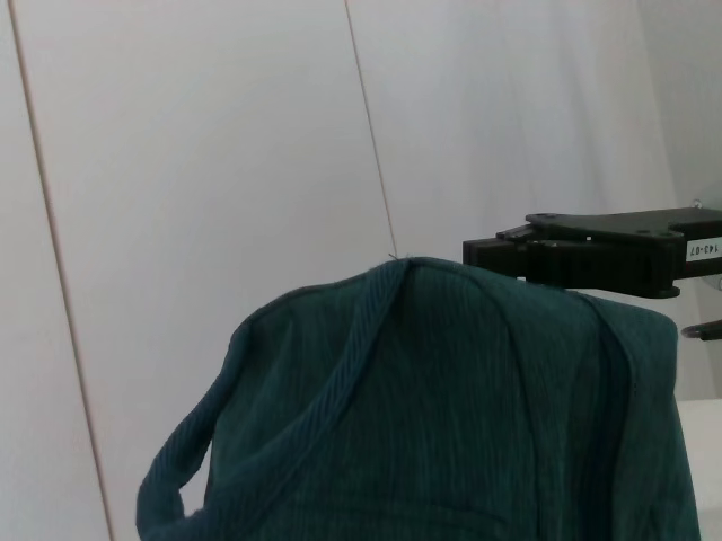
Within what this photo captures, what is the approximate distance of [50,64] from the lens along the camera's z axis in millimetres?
485

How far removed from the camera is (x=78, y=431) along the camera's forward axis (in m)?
0.462

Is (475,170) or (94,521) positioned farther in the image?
(475,170)

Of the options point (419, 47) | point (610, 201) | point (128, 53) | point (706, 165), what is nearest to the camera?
point (128, 53)

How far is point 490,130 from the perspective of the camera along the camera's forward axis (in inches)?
37.63

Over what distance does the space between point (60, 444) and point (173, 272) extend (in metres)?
0.149

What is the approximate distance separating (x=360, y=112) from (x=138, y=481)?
0.440m

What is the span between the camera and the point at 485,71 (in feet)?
3.177

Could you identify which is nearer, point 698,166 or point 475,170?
point 475,170

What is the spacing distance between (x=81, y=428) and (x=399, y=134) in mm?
482

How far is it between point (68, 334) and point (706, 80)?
1.537 metres

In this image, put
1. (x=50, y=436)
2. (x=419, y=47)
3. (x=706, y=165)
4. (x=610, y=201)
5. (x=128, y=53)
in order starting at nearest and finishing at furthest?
1. (x=50, y=436)
2. (x=128, y=53)
3. (x=419, y=47)
4. (x=610, y=201)
5. (x=706, y=165)

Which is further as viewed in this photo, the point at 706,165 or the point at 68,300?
the point at 706,165

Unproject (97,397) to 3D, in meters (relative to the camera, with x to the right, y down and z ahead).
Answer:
(-0.176, 0.085, 0.475)

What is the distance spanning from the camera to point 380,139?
76.1 cm

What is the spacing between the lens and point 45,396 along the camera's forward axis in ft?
1.475

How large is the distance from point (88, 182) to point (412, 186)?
1.308ft

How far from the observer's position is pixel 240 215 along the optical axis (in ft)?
1.950

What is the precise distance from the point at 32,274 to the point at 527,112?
0.803 metres

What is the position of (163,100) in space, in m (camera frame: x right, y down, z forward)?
(-0.152, -0.138, 0.551)

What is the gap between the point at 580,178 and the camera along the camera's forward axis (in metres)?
1.177

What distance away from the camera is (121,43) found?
0.530 m

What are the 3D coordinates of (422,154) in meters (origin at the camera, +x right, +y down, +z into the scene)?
(0.082, -0.142, 0.819)
